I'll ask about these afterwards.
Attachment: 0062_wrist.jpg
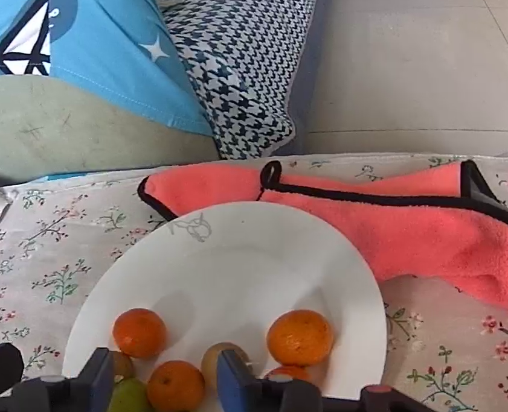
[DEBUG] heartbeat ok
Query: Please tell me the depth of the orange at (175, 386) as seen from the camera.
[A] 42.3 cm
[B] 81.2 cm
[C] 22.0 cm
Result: [C] 22.0 cm
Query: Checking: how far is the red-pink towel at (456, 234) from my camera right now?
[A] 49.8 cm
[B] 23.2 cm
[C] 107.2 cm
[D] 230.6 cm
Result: [B] 23.2 cm
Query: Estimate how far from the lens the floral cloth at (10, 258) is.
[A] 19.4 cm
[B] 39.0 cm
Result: [B] 39.0 cm
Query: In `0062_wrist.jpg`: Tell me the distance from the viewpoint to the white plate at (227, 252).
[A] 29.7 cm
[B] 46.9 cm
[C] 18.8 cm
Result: [A] 29.7 cm
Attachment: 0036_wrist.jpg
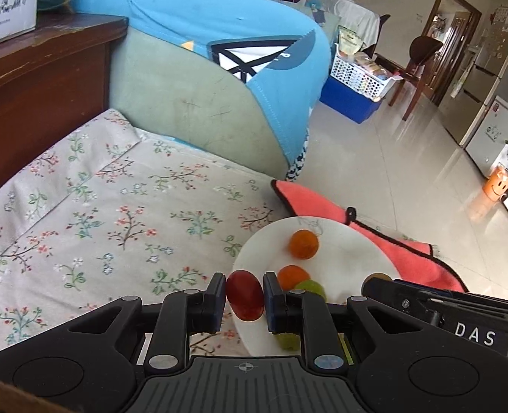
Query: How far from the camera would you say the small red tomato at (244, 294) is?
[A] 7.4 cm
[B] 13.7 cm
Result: [B] 13.7 cm
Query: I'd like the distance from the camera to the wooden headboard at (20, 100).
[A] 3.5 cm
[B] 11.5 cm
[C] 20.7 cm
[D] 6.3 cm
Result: [C] 20.7 cm
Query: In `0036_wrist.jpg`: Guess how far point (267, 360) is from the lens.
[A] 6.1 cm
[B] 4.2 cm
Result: [A] 6.1 cm
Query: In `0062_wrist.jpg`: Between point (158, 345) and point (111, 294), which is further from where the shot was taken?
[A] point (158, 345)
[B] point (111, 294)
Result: [B] point (111, 294)
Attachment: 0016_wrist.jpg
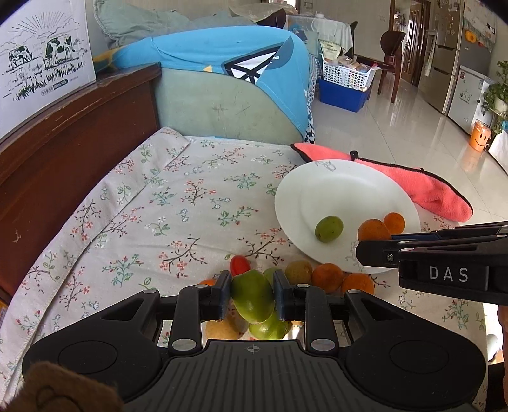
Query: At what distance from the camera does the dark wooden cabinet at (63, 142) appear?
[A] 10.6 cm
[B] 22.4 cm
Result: [B] 22.4 cm
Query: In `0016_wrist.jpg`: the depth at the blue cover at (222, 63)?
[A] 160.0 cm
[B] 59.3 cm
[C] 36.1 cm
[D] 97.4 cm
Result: [C] 36.1 cm
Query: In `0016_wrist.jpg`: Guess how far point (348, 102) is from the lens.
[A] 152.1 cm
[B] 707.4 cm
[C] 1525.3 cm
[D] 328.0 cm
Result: [A] 152.1 cm
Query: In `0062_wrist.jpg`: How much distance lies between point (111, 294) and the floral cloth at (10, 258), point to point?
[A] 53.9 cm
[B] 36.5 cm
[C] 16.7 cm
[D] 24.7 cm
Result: [C] 16.7 cm
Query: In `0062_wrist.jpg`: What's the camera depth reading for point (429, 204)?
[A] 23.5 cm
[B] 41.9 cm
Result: [A] 23.5 cm
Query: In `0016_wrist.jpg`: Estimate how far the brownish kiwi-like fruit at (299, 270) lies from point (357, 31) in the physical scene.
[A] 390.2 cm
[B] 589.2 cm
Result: [A] 390.2 cm
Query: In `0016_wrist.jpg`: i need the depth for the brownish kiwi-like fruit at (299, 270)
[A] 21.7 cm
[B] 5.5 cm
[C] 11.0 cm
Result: [A] 21.7 cm
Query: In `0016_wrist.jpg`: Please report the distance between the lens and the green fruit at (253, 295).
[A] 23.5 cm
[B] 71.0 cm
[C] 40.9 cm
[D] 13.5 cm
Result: [D] 13.5 cm
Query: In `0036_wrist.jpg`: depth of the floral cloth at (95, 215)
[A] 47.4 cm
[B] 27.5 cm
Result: [B] 27.5 cm
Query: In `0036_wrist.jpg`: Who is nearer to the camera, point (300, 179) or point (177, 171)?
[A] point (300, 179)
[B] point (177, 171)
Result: [B] point (177, 171)
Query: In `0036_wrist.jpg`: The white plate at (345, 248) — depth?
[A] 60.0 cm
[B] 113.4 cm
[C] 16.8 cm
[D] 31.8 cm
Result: [D] 31.8 cm
